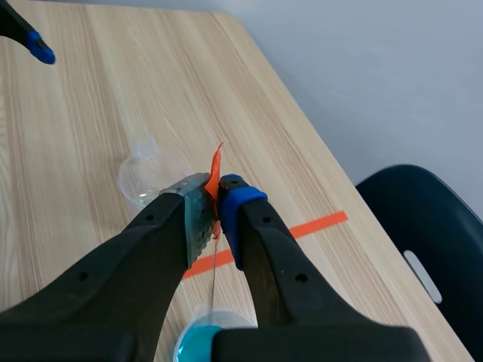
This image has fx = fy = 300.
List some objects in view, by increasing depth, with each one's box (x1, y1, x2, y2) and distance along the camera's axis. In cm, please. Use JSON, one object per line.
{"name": "clear plastic cup", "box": [173, 305, 255, 362], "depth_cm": 34.8}
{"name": "orange tape strip", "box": [183, 211, 348, 279], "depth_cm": 42.2}
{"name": "clear plastic cup", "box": [118, 137, 193, 219], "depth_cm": 48.1}
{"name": "black chair", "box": [356, 165, 483, 361], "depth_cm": 58.5}

